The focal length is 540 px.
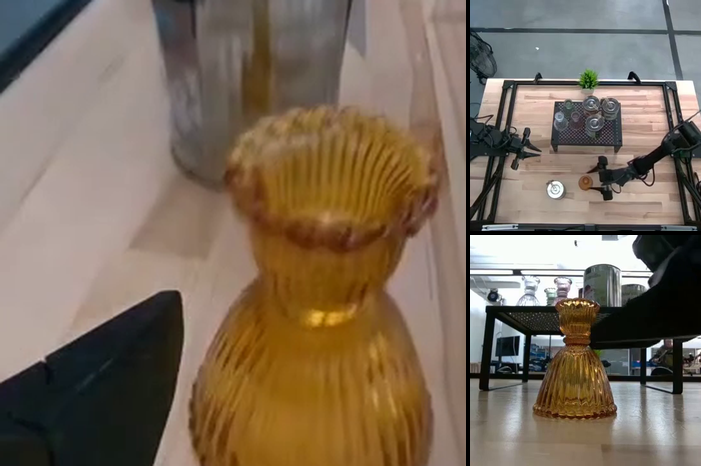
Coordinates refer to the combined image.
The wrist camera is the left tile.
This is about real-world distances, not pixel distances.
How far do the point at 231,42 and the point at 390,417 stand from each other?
0.425 ft

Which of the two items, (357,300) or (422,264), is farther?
(422,264)

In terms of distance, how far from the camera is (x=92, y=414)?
0.229ft

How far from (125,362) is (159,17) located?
14.9 centimetres

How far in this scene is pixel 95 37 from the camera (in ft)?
1.112

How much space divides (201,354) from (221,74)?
0.098 meters

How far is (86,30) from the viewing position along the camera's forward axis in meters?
0.344

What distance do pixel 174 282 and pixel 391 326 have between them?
92 mm

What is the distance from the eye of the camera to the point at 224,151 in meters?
0.218

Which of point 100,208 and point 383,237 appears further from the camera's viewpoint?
point 100,208

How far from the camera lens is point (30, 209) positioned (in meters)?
0.229

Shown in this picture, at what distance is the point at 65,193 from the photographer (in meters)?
0.236

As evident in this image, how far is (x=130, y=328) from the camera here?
8.8 centimetres

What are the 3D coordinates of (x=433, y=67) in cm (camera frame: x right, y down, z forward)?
(11.7, -9.7, 30.0)

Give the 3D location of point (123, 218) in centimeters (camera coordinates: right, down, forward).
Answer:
(-4.3, -0.6, 22.3)

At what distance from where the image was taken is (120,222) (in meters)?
0.221
